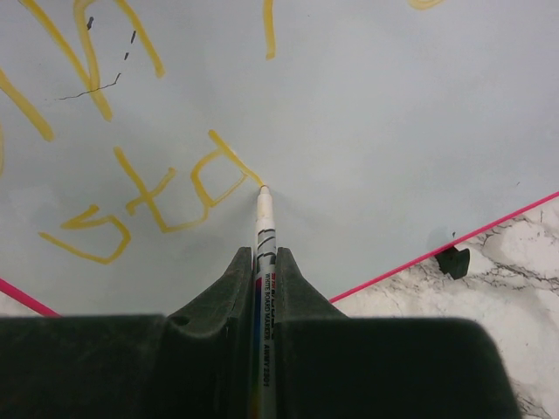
camera-to-point at 416,201 minus camera-to-point at 64,297? Answer: about 1.9 in
How far is the point at 521,41 from where the picture was taken? Answer: about 6.9 in
Give the range difference of the point at 493,104 relative to the point at 120,175. Answer: about 1.8 in
I'd like to know which is nearer the camera: the point at 534,274 or the point at 295,269. Answer: the point at 295,269
